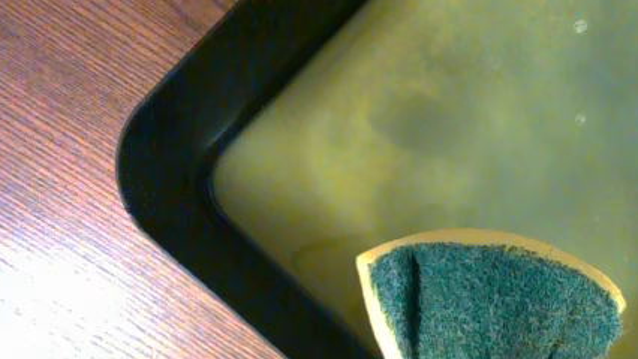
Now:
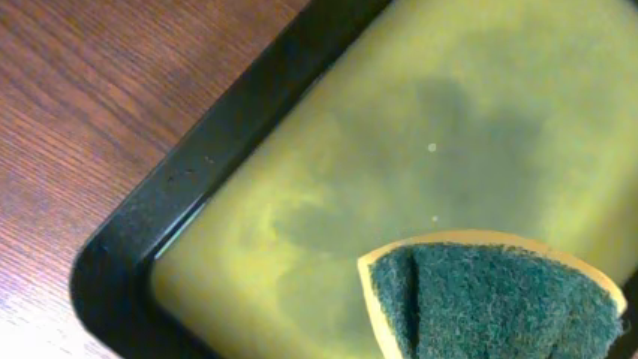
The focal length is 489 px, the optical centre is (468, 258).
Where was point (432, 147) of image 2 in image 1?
[580, 25]
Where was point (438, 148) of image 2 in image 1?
[588, 28]
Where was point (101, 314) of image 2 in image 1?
[154, 212]
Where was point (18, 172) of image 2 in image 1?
[49, 36]
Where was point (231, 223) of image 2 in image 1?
[317, 114]
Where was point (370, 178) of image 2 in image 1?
[498, 64]
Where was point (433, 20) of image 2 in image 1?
out of view
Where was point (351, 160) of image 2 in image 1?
[474, 39]
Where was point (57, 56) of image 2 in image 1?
out of view
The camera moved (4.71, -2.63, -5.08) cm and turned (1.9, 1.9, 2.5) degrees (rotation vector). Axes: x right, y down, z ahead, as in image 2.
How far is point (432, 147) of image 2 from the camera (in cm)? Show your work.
Match in image 1: (580, 25)
Lens distortion: small
Corrected for the turn = (580, 25) rotated by (-1.9, -1.9, -2.5) degrees = (552, 42)
Disparity in x = 552 − 432 = 120 px
Pixels from centre = 552 − 468 = 84 px
Depth = (focal length × move right − pixels from centre × move ahead) ÷ disparity = (489 × 4.71 − 84 × (-5.08)) ÷ 120 = (2303.19 − (-426.72)) ÷ 120 = 2729.91 ÷ 120 = 22.7 cm
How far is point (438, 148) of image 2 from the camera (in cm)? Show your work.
Match in image 1: (588, 28)
Lens distortion: small
Corrected for the turn = (588, 28) rotated by (-1.9, -1.9, -2.5) degrees = (560, 45)
Disparity in x = 560 − 438 = 122 px
Pixels from centre = 560 − 468 = 92 px
Depth = (focal length × move right − pixels from centre × move ahead) ÷ disparity = (489 × 4.71 − 92 × (-5.08)) ÷ 122 = (2303.19 − (-467.36)) ÷ 122 = 2770.55 ÷ 122 = 22.7 cm
